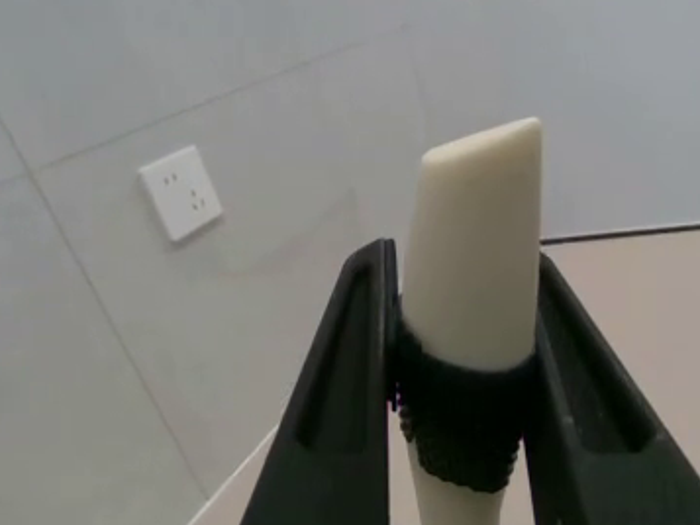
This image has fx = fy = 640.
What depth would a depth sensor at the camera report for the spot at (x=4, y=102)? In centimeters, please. 58
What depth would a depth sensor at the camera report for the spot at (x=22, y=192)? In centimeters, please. 59
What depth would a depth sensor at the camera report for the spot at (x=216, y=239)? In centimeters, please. 78
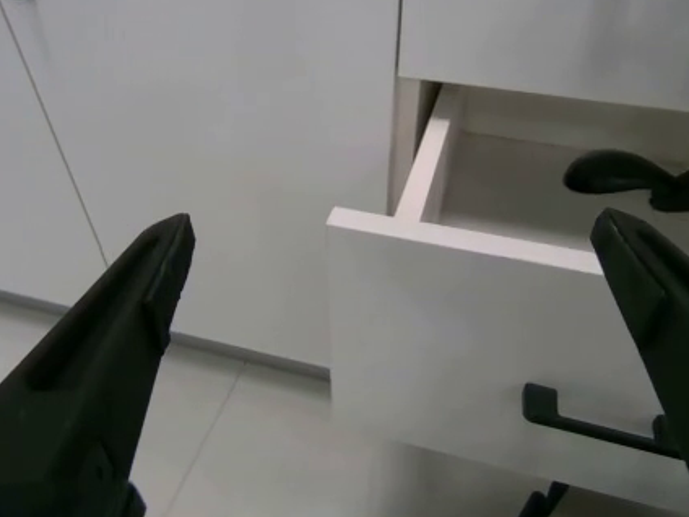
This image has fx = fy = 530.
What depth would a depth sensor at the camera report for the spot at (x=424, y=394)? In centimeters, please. 35
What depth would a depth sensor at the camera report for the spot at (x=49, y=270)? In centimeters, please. 70
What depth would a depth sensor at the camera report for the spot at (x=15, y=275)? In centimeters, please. 73
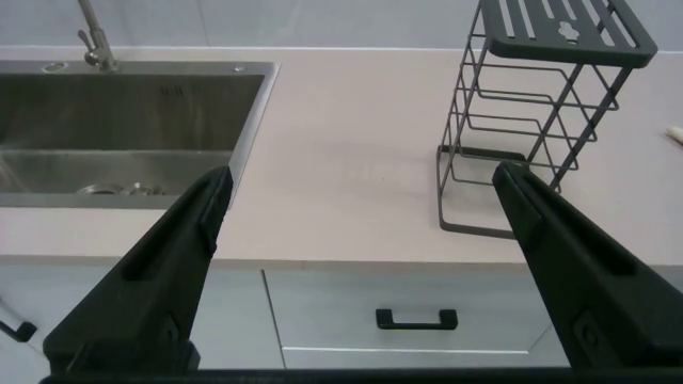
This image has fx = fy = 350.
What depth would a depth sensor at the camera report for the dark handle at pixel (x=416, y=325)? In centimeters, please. 42
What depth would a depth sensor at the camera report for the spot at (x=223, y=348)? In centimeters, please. 49
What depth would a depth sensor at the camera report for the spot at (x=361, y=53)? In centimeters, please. 72
